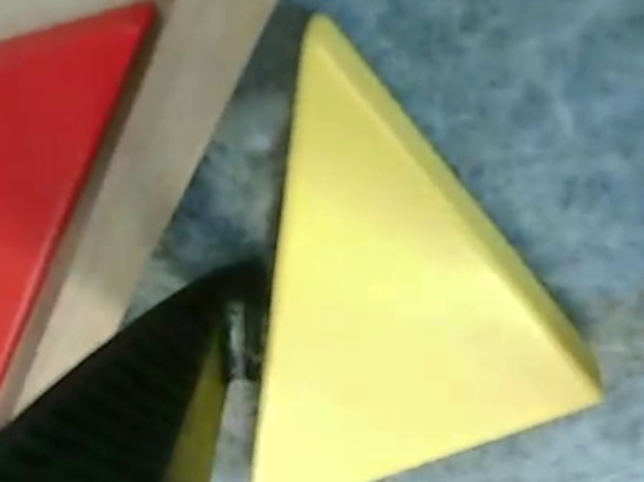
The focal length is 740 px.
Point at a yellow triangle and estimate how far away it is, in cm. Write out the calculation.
Pixel: (388, 292)
Endpoints: (273, 266), (551, 298)
Span in the image = √((551 - 273)² + (298 - 266)²) = 280 px
Actual span ≈ 3.9 cm
Distance = focal length · actual span / span in the image = 740 · 3.9 / 280 = 10.3 cm
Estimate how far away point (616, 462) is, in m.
0.125
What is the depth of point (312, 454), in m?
0.121
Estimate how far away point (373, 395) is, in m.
0.112
